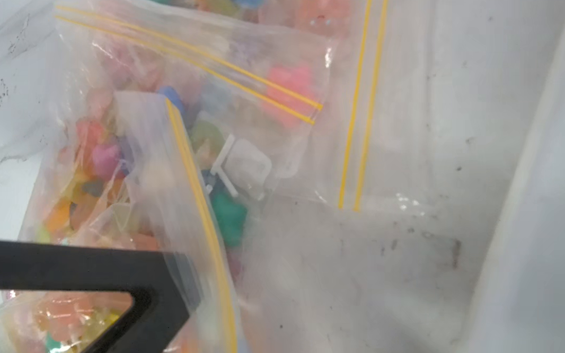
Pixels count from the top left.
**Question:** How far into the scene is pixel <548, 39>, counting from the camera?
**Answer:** 12.0 cm

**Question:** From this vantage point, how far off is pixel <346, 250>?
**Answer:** 13.7 cm

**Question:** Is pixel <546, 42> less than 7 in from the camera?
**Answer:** yes

